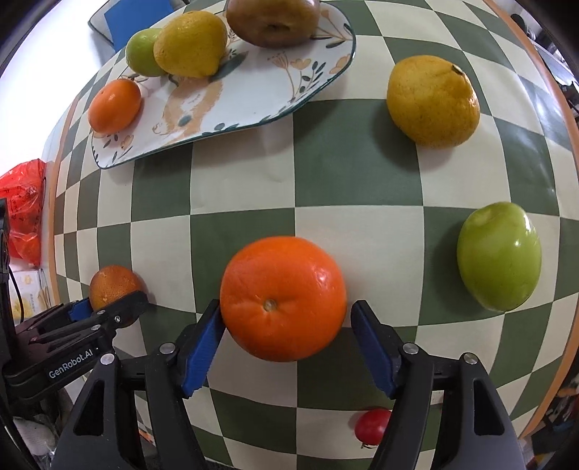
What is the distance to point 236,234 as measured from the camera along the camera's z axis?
14.5 centimetres

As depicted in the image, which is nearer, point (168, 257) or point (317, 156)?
point (317, 156)

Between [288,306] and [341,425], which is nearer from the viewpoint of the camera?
[288,306]

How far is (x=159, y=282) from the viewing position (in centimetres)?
16.5

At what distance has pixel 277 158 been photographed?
0.445 ft

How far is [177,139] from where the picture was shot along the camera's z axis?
0.416 feet

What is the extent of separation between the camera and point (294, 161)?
133 mm

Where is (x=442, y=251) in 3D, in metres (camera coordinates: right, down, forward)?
(0.094, 0.004, 0.113)

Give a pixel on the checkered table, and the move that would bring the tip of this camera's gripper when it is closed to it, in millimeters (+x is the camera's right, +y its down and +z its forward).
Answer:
(355, 155), offset (40, -92, -6)

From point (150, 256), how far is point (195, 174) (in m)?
0.081

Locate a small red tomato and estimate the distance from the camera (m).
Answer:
[372, 423], 0.110 m

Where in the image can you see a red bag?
(24, 202)

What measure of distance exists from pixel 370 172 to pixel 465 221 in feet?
0.216

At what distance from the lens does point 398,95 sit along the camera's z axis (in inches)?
3.25

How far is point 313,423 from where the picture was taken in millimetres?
138

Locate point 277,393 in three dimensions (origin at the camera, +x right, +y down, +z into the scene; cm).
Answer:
(-0.8, 11.4, 14.4)

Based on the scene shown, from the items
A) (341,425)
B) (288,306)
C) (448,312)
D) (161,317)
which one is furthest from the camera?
(161,317)

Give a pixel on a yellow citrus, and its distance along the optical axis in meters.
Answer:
(432,101), 0.070 meters

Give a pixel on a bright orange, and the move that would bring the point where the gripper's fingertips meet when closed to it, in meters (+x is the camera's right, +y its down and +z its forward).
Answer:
(283, 299), offset (-0.003, -0.015, -0.042)

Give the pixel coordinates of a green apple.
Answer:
(499, 260)

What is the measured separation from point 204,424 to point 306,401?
13.0 centimetres

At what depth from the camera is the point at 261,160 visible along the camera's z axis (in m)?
0.138
